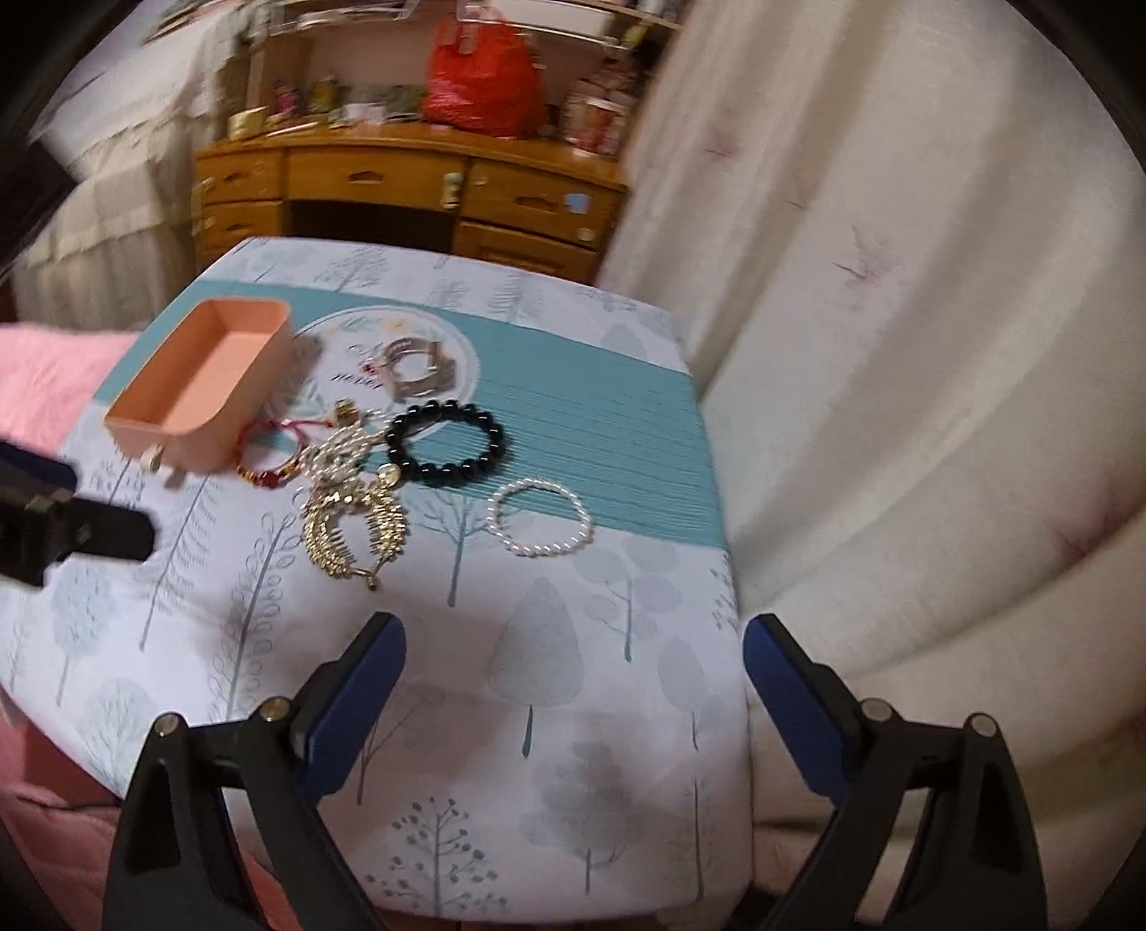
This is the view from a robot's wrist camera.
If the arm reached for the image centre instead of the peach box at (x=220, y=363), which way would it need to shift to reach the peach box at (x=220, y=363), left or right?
left
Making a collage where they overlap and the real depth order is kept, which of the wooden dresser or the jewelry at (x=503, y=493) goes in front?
the jewelry
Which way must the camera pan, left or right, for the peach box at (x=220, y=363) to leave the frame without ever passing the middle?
right
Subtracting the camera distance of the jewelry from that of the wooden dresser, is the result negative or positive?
positive
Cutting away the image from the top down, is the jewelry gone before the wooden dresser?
no
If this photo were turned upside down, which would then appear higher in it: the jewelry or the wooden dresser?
the jewelry
